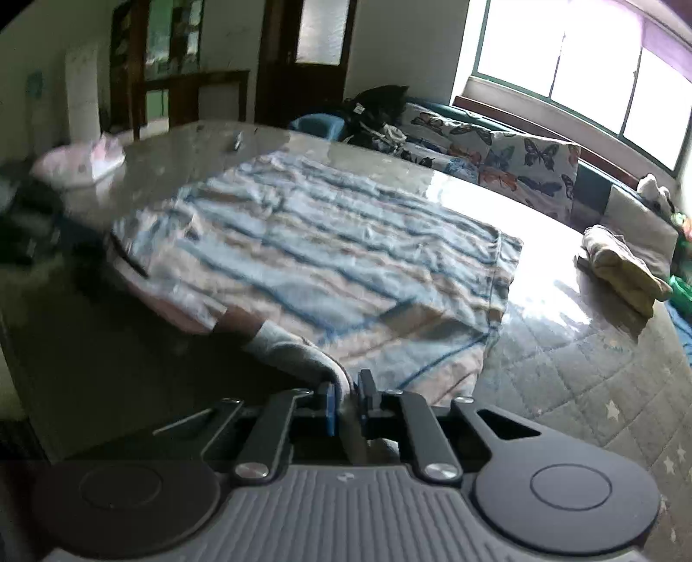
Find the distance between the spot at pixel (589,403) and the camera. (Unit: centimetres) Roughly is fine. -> Roughly 21cm.
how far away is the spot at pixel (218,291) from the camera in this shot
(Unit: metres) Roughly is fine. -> Estimated at 0.24m.
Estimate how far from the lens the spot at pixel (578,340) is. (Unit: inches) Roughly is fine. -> Close to 10in.
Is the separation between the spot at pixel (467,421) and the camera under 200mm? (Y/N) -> Y
